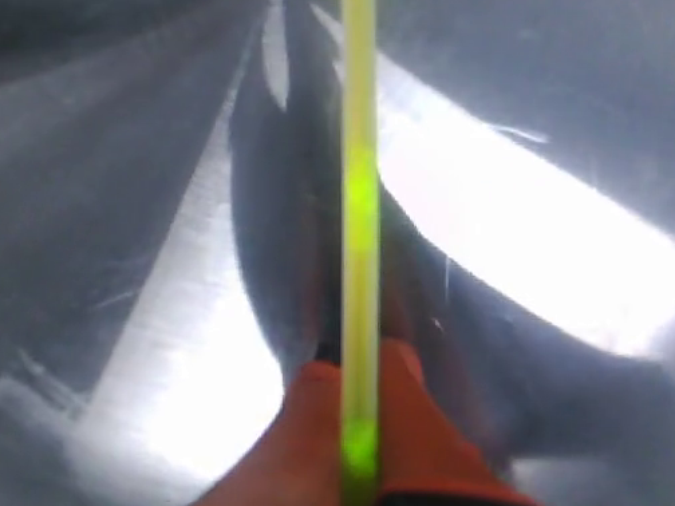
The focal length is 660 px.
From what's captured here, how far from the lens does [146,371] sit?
0.142 meters

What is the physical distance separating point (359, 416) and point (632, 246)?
0.240 feet

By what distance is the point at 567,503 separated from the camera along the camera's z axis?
5.52 inches

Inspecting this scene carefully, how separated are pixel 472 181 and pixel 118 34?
3.03 inches

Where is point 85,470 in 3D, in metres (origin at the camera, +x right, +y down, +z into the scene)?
(-0.053, 0.046, 0.145)

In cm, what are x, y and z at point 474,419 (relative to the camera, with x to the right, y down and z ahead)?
(2.9, 3.5, 14.0)

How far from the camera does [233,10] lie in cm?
13.1

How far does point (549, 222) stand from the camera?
13.4cm

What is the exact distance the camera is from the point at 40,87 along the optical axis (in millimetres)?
135

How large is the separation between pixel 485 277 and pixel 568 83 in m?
0.043

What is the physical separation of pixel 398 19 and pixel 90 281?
0.083 meters

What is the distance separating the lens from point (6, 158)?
137mm

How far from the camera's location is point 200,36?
132 mm

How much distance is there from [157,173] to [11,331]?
0.045 metres

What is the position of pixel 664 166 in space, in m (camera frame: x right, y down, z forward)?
(0.066, -0.017, 0.131)

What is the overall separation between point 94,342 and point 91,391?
0.035ft

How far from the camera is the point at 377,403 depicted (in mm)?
92

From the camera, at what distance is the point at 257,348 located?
0.458 feet
